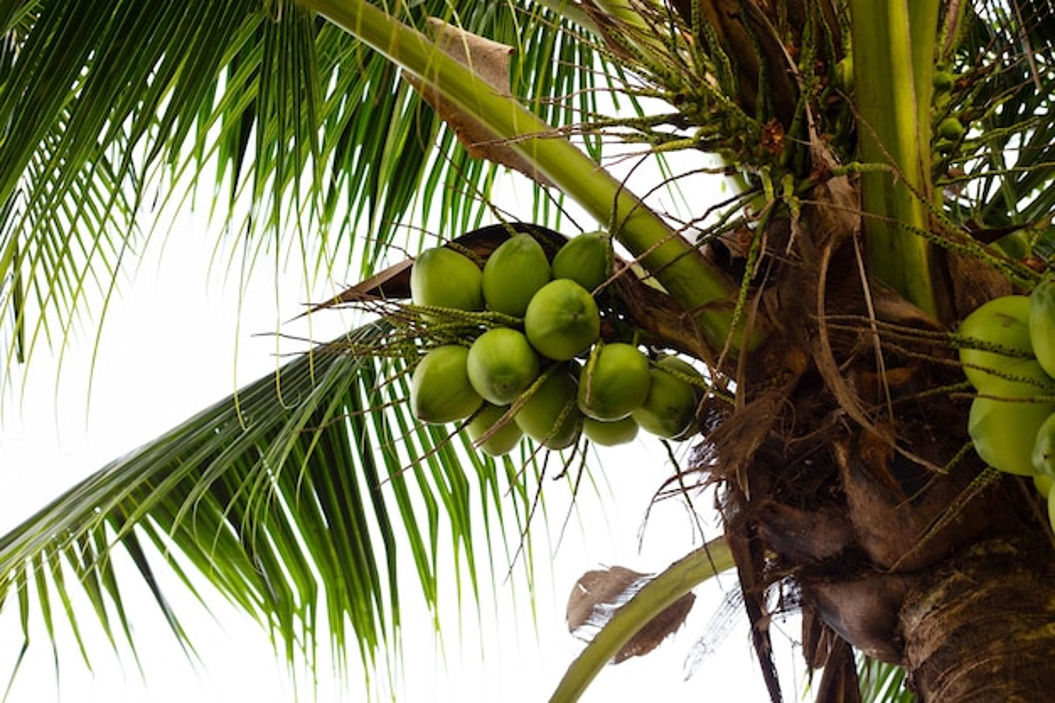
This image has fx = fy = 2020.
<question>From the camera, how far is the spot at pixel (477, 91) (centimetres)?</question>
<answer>563.5 cm</answer>
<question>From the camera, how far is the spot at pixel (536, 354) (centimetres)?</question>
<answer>535.0 cm</answer>
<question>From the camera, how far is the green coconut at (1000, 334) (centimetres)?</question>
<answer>482.7 cm</answer>
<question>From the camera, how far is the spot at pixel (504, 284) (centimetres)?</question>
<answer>542.8 cm</answer>
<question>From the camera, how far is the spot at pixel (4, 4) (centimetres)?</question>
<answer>515.4 cm</answer>
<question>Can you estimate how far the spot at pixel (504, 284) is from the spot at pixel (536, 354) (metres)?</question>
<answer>0.223 m</answer>
